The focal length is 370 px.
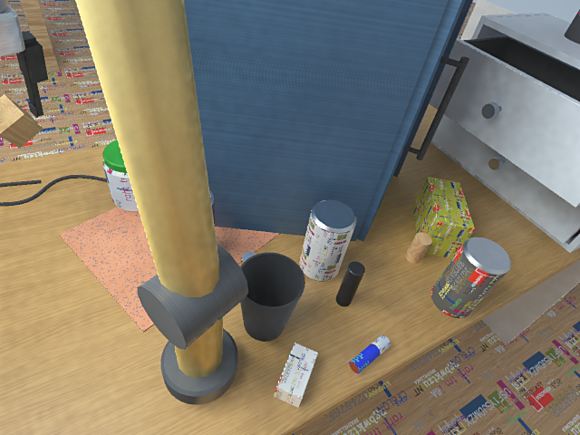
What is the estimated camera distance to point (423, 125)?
39.33 inches

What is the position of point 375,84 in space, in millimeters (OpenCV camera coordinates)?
(105, -163, 457)

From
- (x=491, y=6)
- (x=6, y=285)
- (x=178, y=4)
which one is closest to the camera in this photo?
(x=178, y=4)

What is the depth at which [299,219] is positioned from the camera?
0.625m

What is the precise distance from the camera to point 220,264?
34.1 centimetres

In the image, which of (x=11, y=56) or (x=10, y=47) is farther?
(x=11, y=56)

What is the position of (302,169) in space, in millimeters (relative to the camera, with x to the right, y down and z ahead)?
(18, -72, 550)

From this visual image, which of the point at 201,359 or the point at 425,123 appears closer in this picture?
the point at 201,359

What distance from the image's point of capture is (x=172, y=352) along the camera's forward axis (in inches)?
17.60

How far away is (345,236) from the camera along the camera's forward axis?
1.706 feet

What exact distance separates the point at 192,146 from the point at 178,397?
1.074 ft

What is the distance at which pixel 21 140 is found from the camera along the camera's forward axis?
1.633 ft

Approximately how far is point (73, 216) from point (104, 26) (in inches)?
20.62

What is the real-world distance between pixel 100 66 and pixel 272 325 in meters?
0.354

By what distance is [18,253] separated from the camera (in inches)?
21.90

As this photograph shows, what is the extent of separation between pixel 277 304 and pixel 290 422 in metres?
0.153

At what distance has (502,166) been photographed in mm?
759
